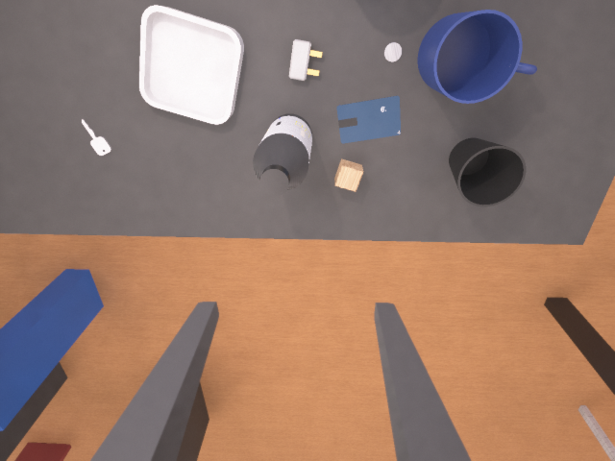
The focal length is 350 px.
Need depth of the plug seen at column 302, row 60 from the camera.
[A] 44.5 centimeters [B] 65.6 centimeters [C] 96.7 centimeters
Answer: A
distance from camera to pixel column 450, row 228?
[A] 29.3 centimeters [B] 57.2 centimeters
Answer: B
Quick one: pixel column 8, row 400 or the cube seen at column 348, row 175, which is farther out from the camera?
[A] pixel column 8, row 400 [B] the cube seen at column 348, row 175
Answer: A
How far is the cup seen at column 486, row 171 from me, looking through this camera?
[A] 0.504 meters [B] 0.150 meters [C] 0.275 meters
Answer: A
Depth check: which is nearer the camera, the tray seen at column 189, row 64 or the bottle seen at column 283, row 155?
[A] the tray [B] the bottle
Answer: B
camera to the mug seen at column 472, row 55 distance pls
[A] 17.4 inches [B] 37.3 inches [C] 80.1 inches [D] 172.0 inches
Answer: A
